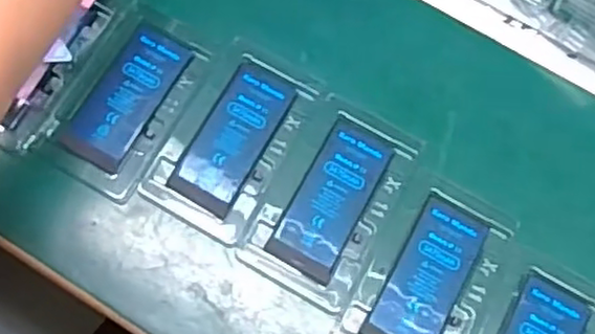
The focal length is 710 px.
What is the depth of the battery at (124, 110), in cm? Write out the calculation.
Endpoints: (166, 33), (82, 160)
Real span ~ 10.2 cm
Span in the image = sqrt((166 - 82)**2 + (160 - 33)**2) = 152 px
Depth = focal length * real span / span in the image = 710 * 10.2 / 152 = 47.6 cm
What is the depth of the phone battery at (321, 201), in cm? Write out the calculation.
Endpoints: (369, 128), (294, 269)
Real span ~ 10.2 cm
Span in the image = sqrt((369 - 294)**2 + (269 - 128)**2) = 160 px
Depth = focal length * real span / span in the image = 710 * 10.2 / 160 = 45.3 cm
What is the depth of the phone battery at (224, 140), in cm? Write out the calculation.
Endpoints: (272, 72), (192, 204)
Real span ~ 10.2 cm
Span in the image = sqrt((272 - 192)**2 + (204 - 72)**2) = 154 px
Depth = focal length * real span / span in the image = 710 * 10.2 / 154 = 47.0 cm
